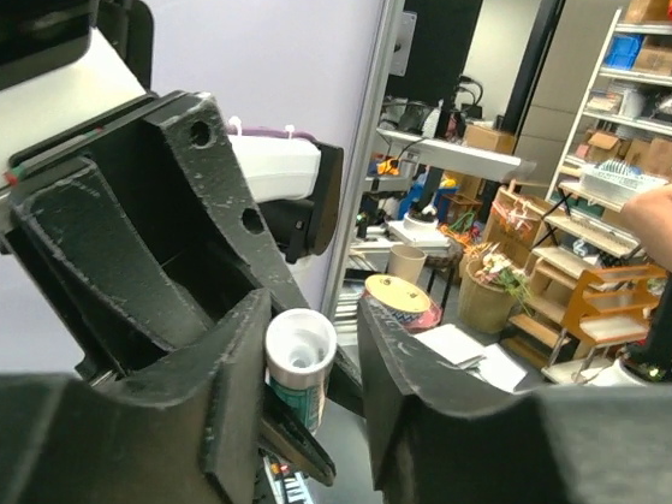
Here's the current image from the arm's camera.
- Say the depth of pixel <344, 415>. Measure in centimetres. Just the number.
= 78.7
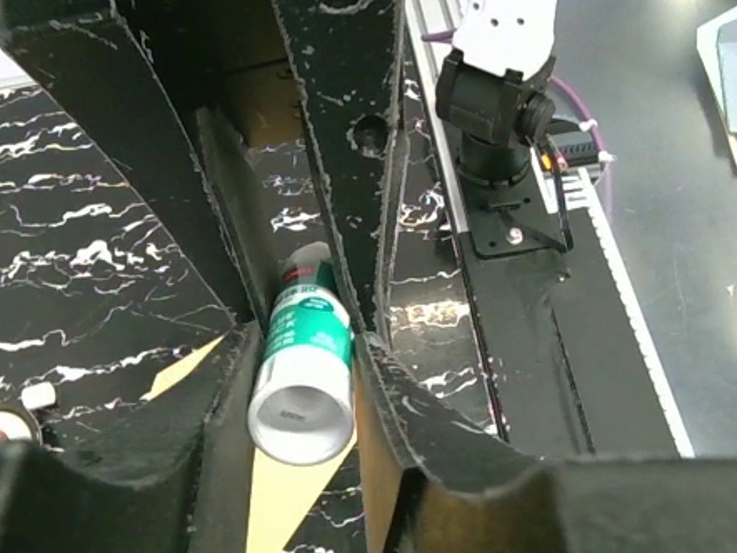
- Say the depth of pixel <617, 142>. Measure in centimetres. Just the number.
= 63.3
